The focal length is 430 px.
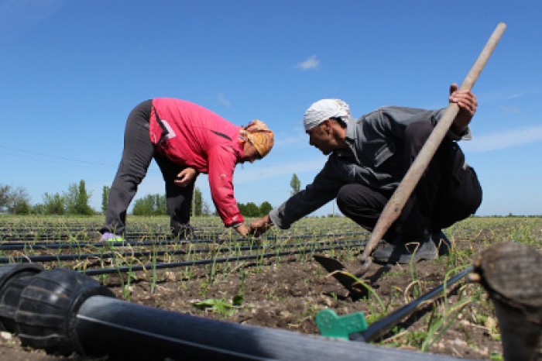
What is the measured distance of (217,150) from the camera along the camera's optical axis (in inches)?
127

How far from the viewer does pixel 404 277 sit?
6.64 feet

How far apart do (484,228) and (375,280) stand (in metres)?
5.03

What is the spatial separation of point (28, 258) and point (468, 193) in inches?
94.2

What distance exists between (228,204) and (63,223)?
450 cm

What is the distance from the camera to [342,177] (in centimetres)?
309

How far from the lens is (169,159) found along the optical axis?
361 centimetres

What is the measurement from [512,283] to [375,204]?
227 cm

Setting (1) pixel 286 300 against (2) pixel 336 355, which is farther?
(1) pixel 286 300

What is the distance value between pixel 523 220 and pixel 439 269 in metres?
11.0

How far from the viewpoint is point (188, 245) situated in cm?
345

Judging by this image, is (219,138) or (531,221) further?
(531,221)

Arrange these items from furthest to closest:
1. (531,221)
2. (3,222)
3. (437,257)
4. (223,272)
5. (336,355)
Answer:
(531,221) > (3,222) > (437,257) > (223,272) > (336,355)

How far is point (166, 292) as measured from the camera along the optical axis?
179cm

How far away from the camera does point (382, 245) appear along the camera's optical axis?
10.3 ft

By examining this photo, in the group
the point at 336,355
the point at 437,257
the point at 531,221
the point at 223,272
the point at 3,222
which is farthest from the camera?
the point at 531,221

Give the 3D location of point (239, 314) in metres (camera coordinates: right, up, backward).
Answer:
(-0.11, -0.45, -1.46)

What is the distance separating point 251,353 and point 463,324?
81 centimetres

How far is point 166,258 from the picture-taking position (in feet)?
8.33

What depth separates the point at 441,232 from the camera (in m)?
2.99

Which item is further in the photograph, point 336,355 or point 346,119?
point 346,119

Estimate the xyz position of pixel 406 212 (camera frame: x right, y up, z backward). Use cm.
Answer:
(78, -19, -249)

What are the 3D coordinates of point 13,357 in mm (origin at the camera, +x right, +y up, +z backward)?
(-630, -433, -1050)
